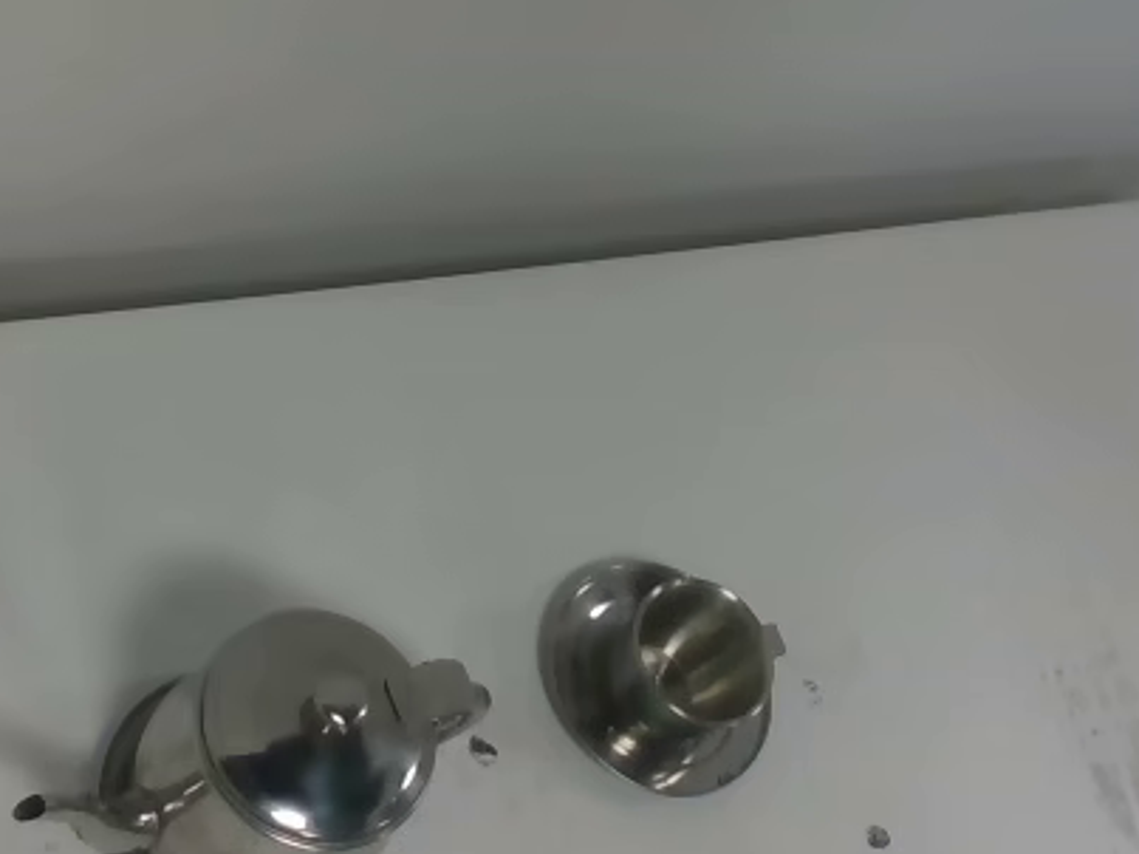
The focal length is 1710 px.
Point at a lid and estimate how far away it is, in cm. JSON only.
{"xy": [315, 730], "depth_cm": 47.5}
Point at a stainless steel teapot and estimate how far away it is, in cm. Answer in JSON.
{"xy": [258, 781], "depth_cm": 46.9}
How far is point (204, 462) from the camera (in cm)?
62.6
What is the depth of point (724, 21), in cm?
70.0
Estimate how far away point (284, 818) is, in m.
0.469
